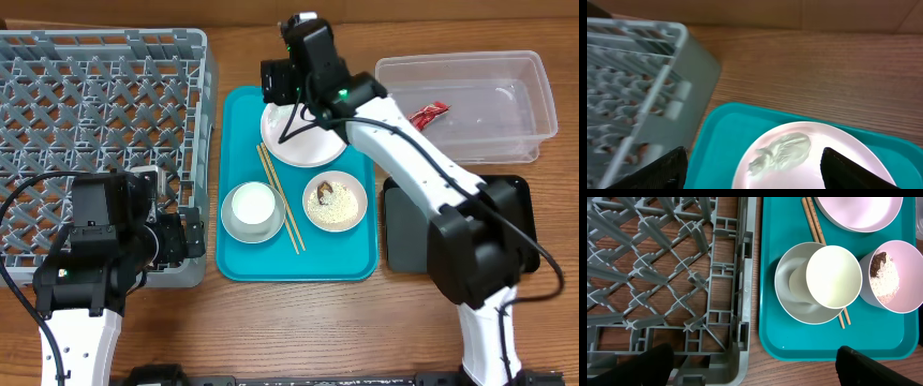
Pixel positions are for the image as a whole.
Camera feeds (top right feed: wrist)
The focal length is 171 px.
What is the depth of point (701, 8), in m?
0.328
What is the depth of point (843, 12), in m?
0.257
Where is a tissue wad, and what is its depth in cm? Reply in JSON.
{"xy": [781, 152], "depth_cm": 21.4}
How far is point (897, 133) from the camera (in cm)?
21.7
